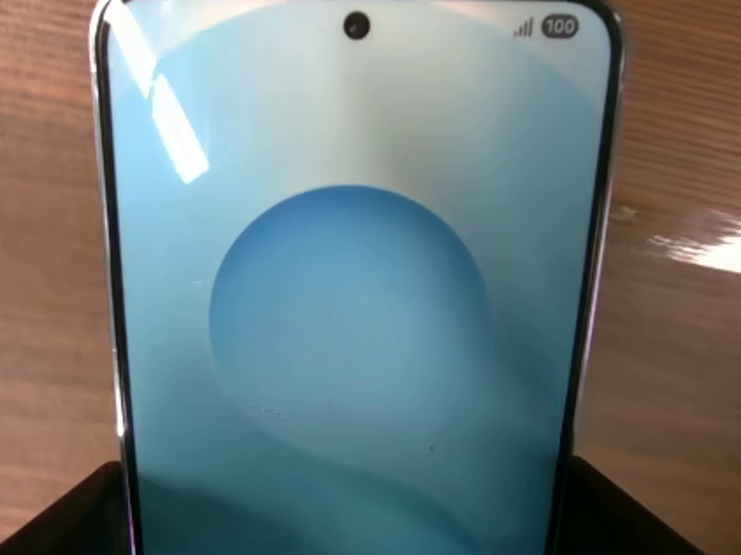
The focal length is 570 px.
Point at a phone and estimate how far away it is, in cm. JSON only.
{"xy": [355, 125], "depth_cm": 7.9}
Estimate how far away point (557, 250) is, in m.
0.083
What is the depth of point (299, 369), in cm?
8.7
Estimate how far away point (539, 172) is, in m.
0.081
